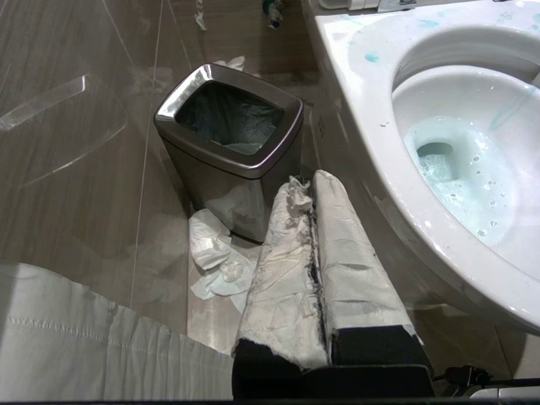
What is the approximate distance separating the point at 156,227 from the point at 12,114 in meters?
0.37

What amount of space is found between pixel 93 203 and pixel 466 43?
588mm

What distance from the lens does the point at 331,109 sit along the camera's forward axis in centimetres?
54.7

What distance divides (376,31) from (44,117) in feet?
1.52

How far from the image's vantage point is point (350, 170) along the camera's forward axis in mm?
518

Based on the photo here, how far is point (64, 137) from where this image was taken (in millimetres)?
394

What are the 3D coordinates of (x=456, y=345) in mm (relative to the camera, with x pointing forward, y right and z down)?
(682, 353, 269)

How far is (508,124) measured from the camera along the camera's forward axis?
0.62 m

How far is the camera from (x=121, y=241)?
1.668 feet

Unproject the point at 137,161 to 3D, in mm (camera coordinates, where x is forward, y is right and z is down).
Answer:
(606, -216, -68)

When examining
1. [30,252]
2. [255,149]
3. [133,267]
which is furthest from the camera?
[255,149]

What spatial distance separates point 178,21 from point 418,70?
0.73 metres

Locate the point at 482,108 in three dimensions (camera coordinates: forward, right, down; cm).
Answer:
(63.0, 37.0, -16.4)

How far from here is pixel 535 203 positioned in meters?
0.56

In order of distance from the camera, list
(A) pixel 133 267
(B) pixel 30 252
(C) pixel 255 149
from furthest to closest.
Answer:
(C) pixel 255 149, (A) pixel 133 267, (B) pixel 30 252

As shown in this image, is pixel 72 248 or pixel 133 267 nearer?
pixel 72 248

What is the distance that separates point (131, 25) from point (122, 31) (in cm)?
7.0

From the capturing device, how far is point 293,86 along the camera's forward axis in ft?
3.67

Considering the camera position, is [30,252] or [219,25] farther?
[219,25]

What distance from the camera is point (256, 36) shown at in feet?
3.43

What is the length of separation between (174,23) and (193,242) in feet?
2.01

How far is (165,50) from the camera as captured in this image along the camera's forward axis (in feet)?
2.95

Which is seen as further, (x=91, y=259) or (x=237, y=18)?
(x=237, y=18)
